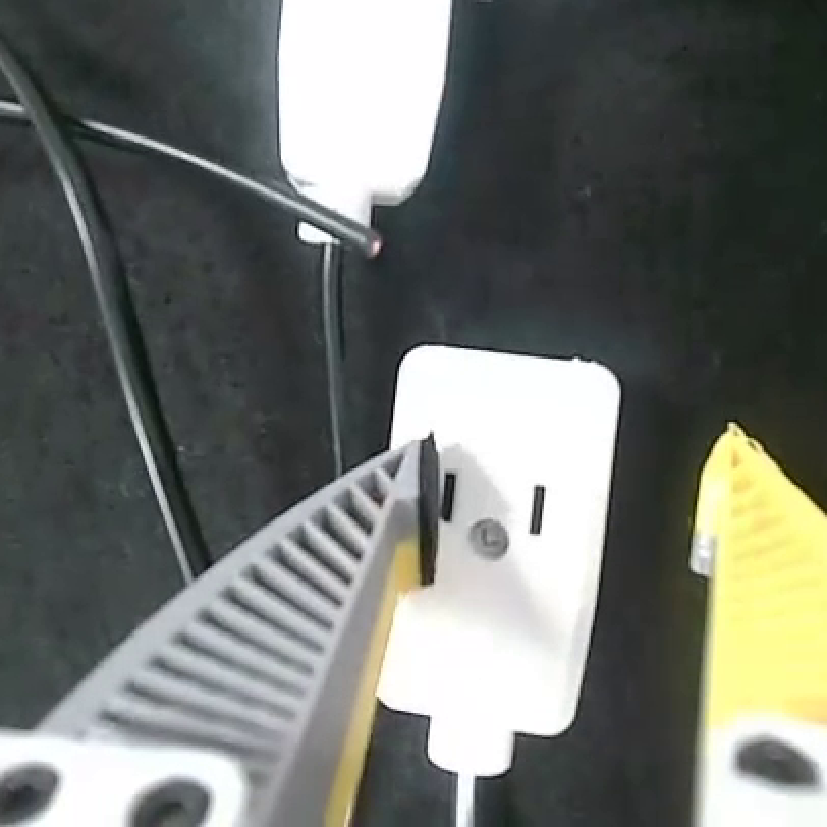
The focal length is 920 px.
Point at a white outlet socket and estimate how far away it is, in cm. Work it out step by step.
Pixel: (485, 658)
Edges: (468, 772), (512, 355)
Span in the image = √((512 - 468)² + (772 - 355)²) = 419 px
True span ≈ 5.8 cm
Depth = focal length × true span / span in the image = 920 × 5.8 / 419 = 12.7 cm
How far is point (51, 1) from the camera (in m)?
0.15
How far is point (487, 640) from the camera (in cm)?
12.8
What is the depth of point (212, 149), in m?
0.14
